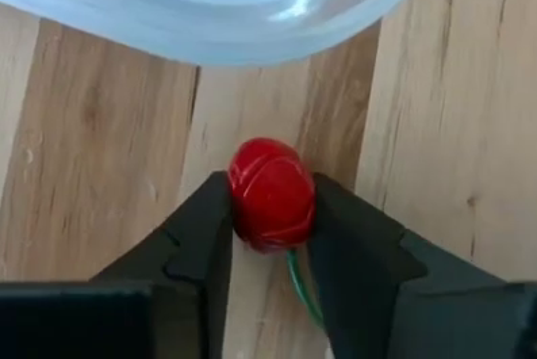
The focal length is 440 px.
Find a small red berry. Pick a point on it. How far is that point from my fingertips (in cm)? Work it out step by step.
Where the fingertips would meet: at (276, 196), depth ~ 11.0 cm
Small red berry: at (272, 194), depth ~ 9.3 cm
Ahead = object depth - fingertip depth = 9.3 - 11.0 = -1.7 cm
Right of the fingertips ~ -0.2 cm
Down from the fingertips ~ -0.3 cm
Total distance = sqrt(ahead**2 + right**2 + down**2) = sqrt((-1.7)**2 + (-0.2)**2 + (-0.3)**2) = 1.7 cm
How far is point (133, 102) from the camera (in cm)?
11.3
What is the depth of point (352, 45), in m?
0.115
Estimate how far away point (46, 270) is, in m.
0.110
